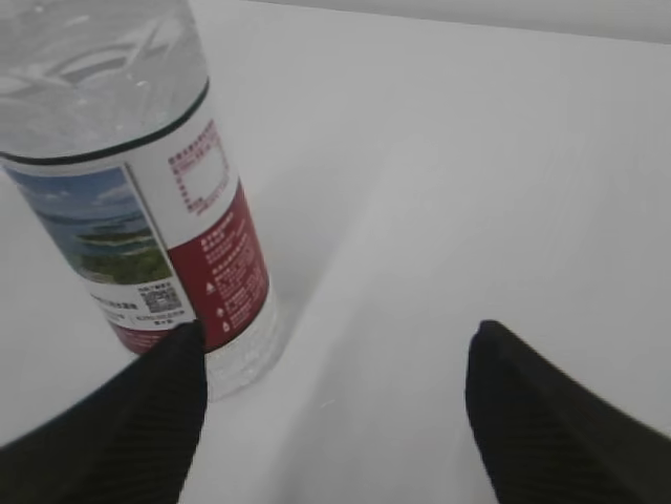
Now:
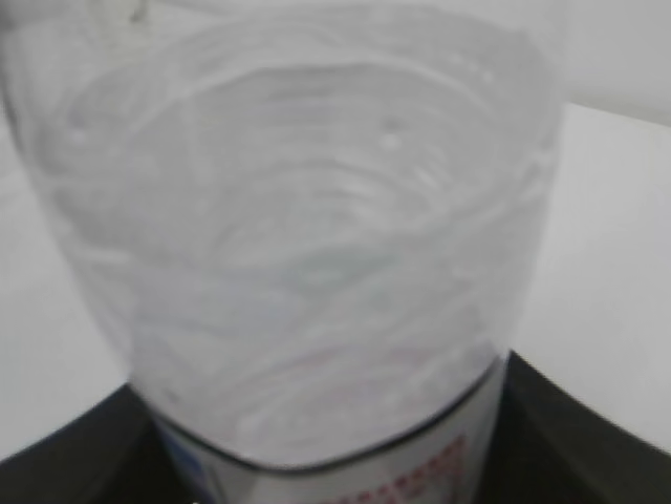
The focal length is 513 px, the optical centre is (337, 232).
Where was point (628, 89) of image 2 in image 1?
[411, 0]
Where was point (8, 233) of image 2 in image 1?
out of view
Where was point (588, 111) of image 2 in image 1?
[387, 19]
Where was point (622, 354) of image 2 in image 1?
[429, 152]
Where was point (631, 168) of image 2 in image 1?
[420, 51]
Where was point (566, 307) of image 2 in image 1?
[394, 135]
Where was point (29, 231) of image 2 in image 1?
out of view
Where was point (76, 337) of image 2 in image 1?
[26, 231]
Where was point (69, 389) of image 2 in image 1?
[42, 260]
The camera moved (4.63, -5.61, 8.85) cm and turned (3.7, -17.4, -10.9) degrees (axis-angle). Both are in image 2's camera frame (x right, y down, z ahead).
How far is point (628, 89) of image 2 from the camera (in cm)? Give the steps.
Same point in image 1: (411, 0)
Lens distortion: small
Corrected for the turn = (411, 0) rotated by (-3.7, 17.4, 10.9) degrees = (623, 51)
Parallax in y = 51 - 89 = -38 px
Pixels from centre = 51 - 232 = -181 px
Depth = (focal length * move down - pixels from centre * move ahead) / parallax = (513 * (-5.61) - (-181) * 8.85) / (-38) = (-2877.93 - (-1601.85)) / (-38) = -1276.08 / (-38) = 33.6 cm
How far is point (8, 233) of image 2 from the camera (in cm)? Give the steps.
Same point in image 1: out of view, so can't triangulate
Depth: about 33.9 cm
